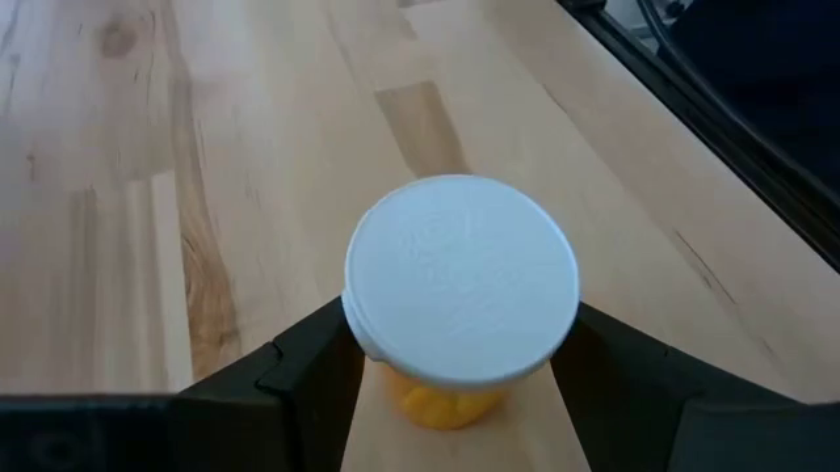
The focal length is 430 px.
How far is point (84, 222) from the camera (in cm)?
16.9
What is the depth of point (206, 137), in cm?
19.8
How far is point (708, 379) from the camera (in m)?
0.063
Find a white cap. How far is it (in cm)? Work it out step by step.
Position in the image: (462, 294)
Edge pixels: (346, 272), (579, 290)
Size in pixels = √((579 - 346)² + (290 - 272)²) = 234 px
Real size ≈ 4.4 cm
Distance from the camera = focal length × real size / size in pixels = 430 × 4.4 / 234 = 8.1 cm
